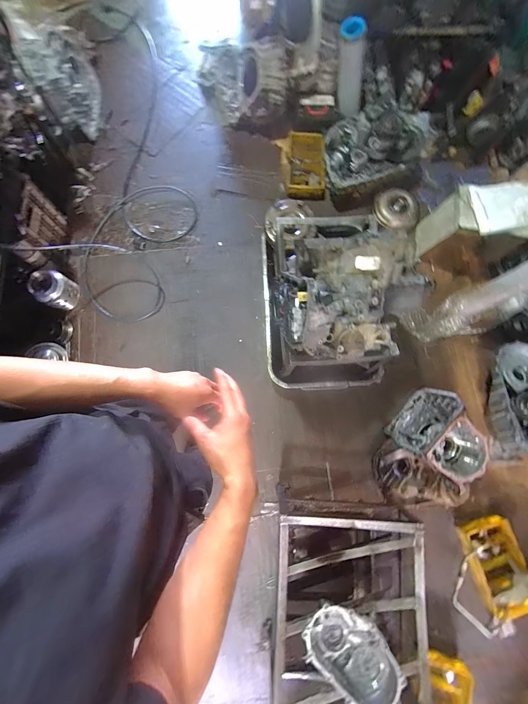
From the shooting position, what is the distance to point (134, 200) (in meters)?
1.660

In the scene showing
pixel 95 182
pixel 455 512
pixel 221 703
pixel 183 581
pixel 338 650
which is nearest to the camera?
pixel 183 581

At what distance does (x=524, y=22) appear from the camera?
142.9cm

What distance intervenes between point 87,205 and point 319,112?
1513mm

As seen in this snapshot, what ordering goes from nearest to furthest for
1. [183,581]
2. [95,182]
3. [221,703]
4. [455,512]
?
1. [183,581]
2. [221,703]
3. [455,512]
4. [95,182]

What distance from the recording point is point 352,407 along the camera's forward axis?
135.7 cm

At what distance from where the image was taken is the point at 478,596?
3.861 ft

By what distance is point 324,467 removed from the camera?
129.1 cm

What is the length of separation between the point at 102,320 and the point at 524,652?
237.9 cm

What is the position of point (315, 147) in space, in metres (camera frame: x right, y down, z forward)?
(0.311, -1.243, 1.729)

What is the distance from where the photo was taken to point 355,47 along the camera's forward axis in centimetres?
132.0

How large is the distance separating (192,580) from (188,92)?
9.070ft

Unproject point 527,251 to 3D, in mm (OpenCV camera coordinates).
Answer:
(1362, -522, 1473)

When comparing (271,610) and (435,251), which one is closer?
(271,610)

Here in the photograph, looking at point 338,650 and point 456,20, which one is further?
point 456,20

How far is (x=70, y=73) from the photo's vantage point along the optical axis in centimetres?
174.6

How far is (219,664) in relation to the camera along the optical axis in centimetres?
112.4

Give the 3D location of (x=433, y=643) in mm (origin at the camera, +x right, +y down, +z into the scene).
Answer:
(666, 1147, 1120)

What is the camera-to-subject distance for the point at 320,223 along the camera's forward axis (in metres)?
1.212

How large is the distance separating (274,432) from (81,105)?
2334 millimetres

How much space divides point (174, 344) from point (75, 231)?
0.862 m

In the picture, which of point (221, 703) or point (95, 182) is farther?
point (95, 182)

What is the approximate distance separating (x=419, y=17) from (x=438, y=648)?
293.8cm
